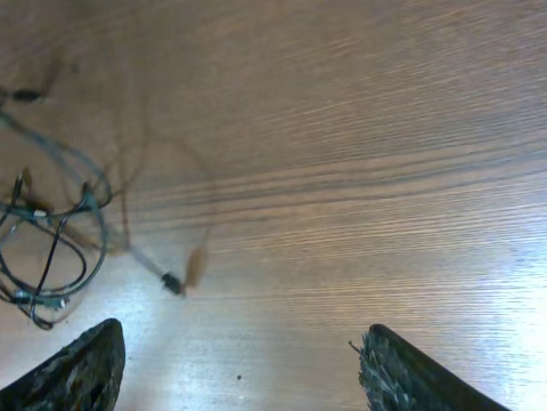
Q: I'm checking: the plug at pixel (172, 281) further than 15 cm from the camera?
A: Yes
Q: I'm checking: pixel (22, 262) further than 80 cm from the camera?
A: No
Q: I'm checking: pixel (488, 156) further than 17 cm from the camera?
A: Yes
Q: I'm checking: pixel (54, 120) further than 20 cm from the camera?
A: Yes
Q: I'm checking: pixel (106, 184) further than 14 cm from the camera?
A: Yes
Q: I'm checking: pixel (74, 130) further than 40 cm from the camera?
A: No
